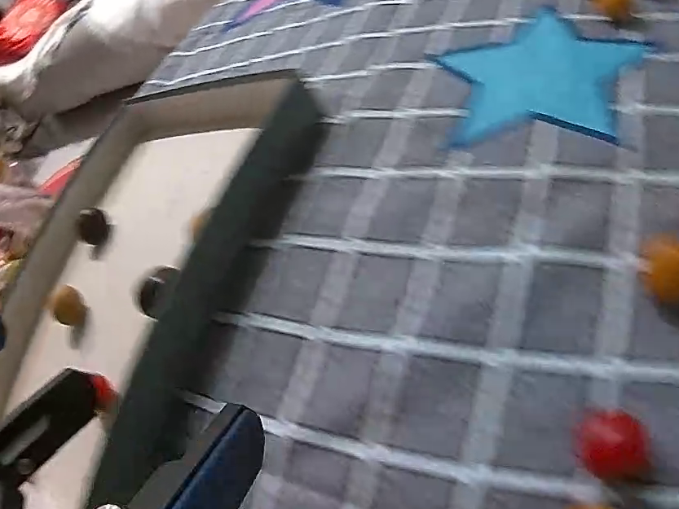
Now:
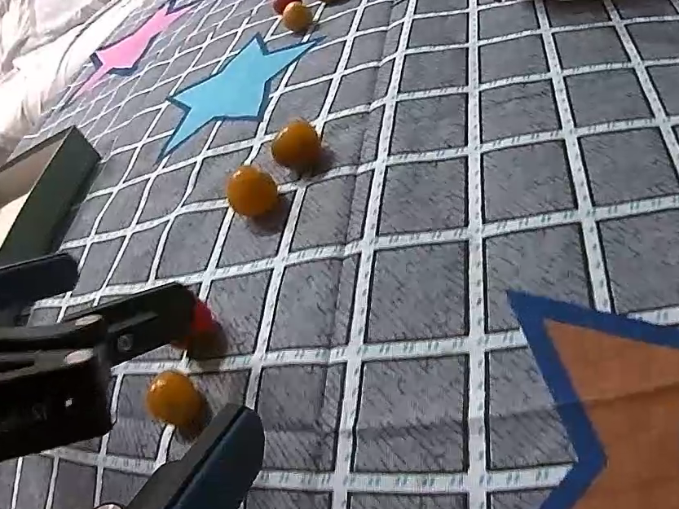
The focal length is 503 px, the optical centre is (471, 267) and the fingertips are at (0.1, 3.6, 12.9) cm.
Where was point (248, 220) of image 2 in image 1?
[660, 303]
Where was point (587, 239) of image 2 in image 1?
out of view
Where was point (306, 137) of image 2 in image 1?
out of view
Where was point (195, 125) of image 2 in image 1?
[500, 114]
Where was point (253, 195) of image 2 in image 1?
out of view
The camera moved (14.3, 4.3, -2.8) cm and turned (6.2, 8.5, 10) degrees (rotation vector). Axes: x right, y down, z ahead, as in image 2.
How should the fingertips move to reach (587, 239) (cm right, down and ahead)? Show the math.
In image 1: out of view, so can't triangulate
Estimated depth: about 16.4 cm
Right of the camera = (x - centre x) * depth / focal length = (587 - 471) * 16.4 / 503 = 3.8 cm
Down from the camera = (y - centre y) * depth / focal length = (239 - 267) * 16.4 / 503 = -0.9 cm
Offset = (right, down, depth) - fingertips = (3.8, -0.9, 16.4) - (0.1, 3.6, 12.9) = (3.7, -4.5, 3.5) cm
Would closing now pinch that exact spot? no
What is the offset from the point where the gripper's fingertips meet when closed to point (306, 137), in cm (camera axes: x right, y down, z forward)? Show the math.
In image 1: out of view, so can't triangulate
Estimated depth: about 20.9 cm
Right of the camera: about -7.3 cm
Down from the camera: about -5.8 cm
Offset = (right, down, depth) - fingertips = (-7.3, -5.8, 20.9) - (0.1, 3.6, 12.9) = (-7.4, -9.4, 8.0) cm
Would closing now pinch that exact spot? no
